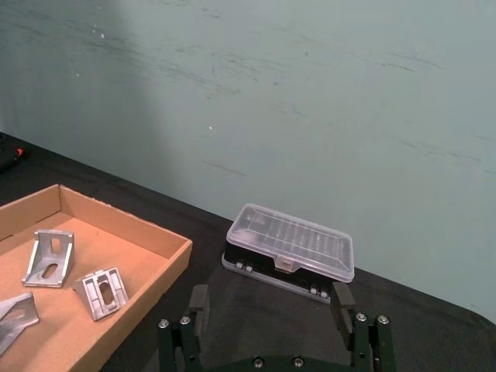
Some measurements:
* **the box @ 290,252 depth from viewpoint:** 36.3 cm.
